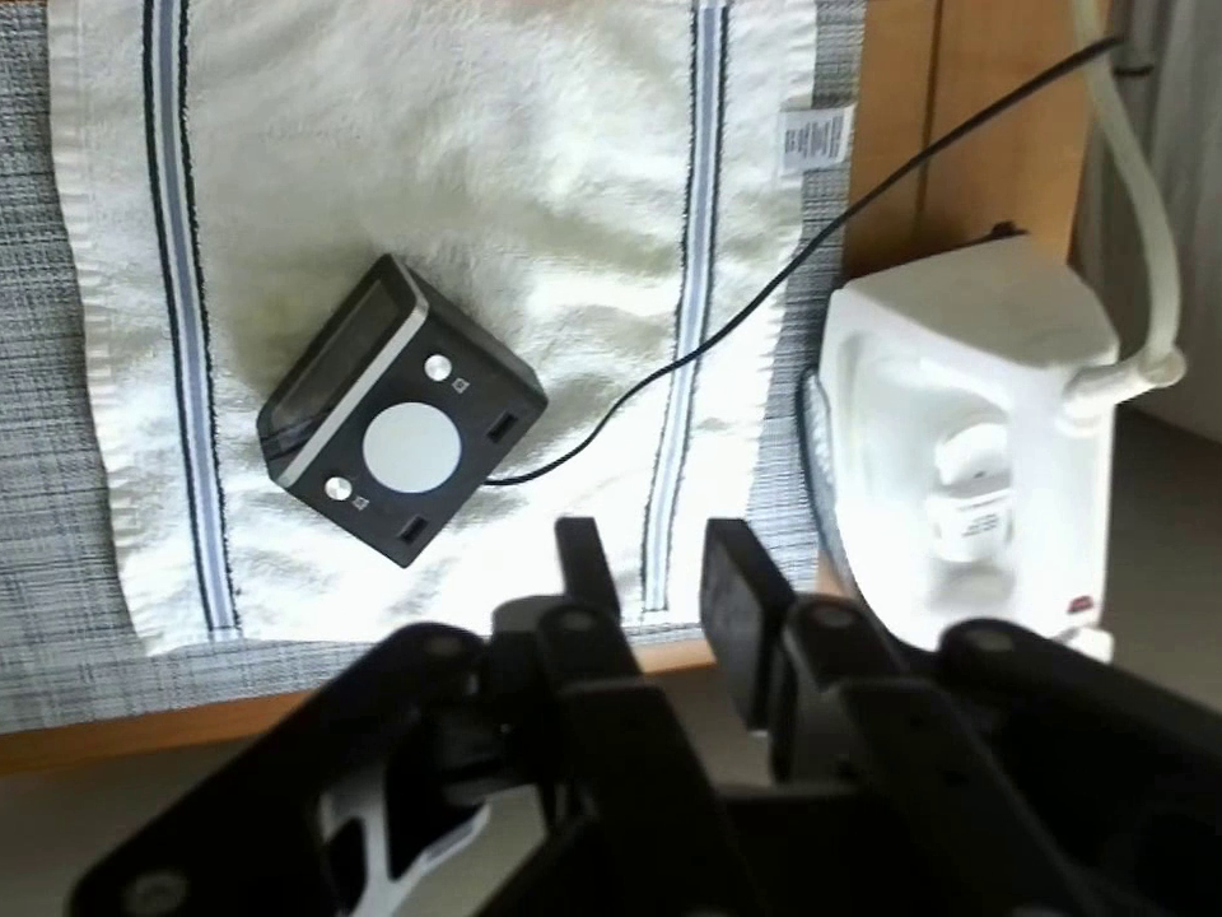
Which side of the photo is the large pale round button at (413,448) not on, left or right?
right

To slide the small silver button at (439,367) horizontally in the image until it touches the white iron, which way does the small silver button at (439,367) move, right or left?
right

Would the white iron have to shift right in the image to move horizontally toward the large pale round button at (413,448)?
no

